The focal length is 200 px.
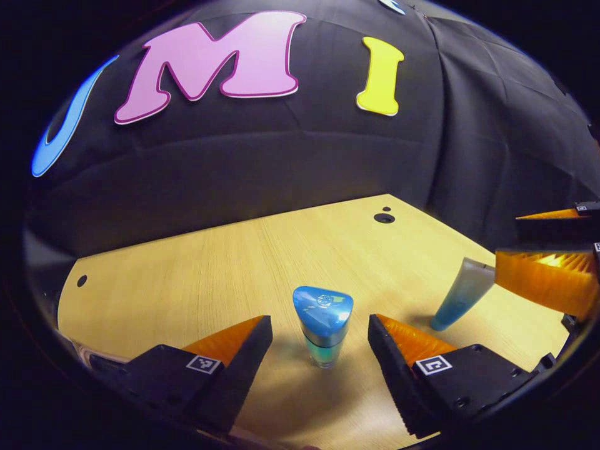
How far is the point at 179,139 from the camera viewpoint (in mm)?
322

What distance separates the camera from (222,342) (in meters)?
0.09

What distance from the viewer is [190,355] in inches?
2.65

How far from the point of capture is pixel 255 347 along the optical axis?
100 millimetres

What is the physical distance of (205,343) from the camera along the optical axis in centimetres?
8.8

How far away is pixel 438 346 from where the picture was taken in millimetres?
68

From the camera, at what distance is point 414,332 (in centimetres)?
9.1

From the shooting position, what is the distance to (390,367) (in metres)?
0.07

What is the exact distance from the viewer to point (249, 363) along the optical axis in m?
0.08
